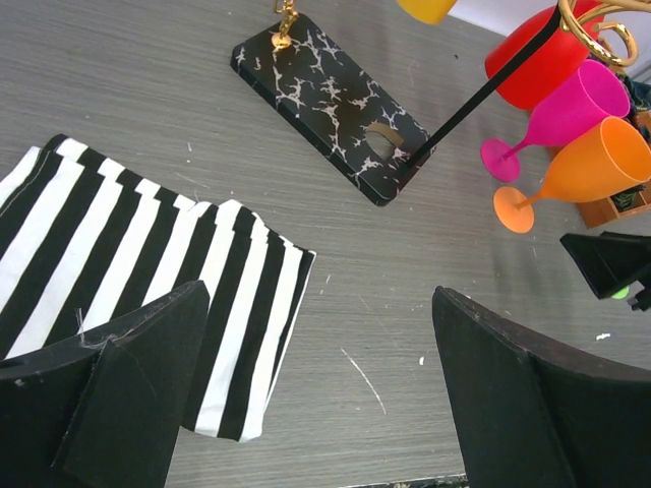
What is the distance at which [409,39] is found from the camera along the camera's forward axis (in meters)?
0.625

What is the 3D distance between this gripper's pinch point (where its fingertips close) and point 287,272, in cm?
25.0

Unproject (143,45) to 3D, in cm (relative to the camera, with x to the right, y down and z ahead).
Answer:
(-20.6, -22.7, 44.7)

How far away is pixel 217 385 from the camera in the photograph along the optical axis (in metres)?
0.342

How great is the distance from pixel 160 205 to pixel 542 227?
524 millimetres

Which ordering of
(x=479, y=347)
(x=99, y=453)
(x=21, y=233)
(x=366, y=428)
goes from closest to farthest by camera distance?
1. (x=99, y=453)
2. (x=479, y=347)
3. (x=21, y=233)
4. (x=366, y=428)

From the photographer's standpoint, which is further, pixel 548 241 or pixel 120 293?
pixel 548 241

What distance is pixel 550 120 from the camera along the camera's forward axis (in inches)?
19.34

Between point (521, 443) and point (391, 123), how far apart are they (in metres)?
0.482

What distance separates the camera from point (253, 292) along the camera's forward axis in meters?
0.386

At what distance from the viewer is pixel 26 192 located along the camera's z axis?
341 mm

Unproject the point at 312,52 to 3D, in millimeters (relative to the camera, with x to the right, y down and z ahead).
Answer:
(-17, -249, 512)

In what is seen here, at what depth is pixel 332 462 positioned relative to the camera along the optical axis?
368 millimetres

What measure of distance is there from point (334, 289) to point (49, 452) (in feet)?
1.209

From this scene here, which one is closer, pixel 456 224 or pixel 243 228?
pixel 243 228

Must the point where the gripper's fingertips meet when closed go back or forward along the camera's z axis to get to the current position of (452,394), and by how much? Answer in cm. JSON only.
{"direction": "back", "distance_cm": 2.2}

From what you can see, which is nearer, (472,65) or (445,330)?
(445,330)

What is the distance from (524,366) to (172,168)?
39.7cm

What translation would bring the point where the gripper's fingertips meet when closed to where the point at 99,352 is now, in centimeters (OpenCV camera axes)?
(-4.4, 0.5, -6.9)

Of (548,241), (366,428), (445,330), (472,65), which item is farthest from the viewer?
(472,65)

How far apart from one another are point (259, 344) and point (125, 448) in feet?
0.922

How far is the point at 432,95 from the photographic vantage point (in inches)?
23.62

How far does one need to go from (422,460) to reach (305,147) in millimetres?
365

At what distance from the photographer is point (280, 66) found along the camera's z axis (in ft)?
1.586

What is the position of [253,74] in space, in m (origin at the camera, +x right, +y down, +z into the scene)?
(-0.084, -0.201, 0.466)

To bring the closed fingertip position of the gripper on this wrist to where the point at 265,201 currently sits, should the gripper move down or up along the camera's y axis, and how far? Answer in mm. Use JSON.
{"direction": "up", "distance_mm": 65}

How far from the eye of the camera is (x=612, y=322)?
0.573 metres
